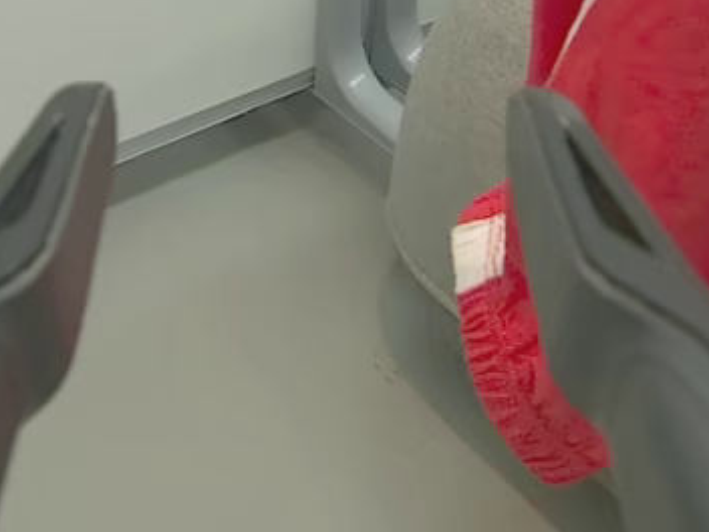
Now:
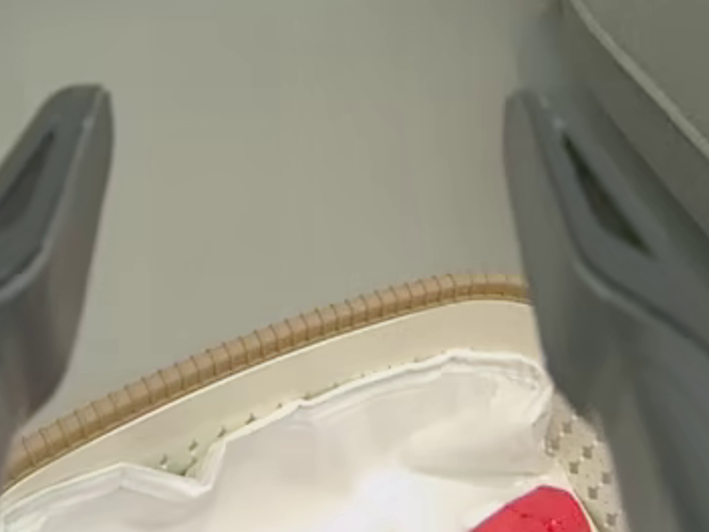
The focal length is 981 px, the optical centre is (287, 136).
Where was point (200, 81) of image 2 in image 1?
[78, 406]
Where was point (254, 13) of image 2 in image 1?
[121, 322]
